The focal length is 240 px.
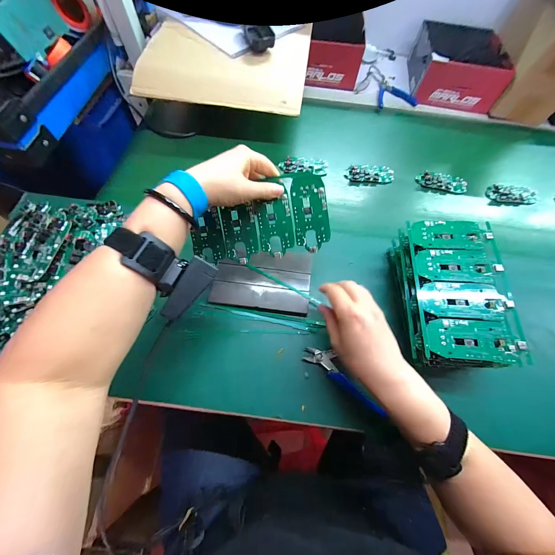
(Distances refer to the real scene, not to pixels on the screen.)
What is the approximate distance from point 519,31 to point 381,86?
0.917 ft

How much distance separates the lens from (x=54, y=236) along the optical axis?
1.043 ft

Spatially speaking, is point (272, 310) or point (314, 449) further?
point (314, 449)

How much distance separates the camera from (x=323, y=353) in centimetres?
33.8

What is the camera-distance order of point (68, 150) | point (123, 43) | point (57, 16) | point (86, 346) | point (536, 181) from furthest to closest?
1. point (536, 181)
2. point (68, 150)
3. point (123, 43)
4. point (57, 16)
5. point (86, 346)

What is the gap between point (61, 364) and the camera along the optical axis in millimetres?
179

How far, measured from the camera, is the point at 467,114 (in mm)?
600

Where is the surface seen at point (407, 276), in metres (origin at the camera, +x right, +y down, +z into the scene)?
(0.182, -0.001, 0.343)

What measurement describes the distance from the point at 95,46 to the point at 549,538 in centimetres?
99.4

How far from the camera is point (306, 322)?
0.364 m

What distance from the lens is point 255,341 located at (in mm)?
353

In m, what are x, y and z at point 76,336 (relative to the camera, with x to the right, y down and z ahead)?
(-0.152, 0.045, 0.185)

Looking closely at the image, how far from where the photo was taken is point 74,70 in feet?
1.561

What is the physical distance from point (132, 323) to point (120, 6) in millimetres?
677

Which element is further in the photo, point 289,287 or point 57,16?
point 57,16

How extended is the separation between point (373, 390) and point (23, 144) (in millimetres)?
654

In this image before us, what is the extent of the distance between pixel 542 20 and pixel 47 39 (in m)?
0.944

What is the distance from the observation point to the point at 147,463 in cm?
48.1

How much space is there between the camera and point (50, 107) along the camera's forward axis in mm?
441

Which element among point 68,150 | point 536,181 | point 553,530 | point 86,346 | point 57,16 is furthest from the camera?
point 536,181

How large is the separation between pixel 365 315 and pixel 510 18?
0.847m

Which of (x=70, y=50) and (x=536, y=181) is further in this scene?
(x=536, y=181)

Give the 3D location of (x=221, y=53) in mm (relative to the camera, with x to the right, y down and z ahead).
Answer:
(-112, -446, 486)
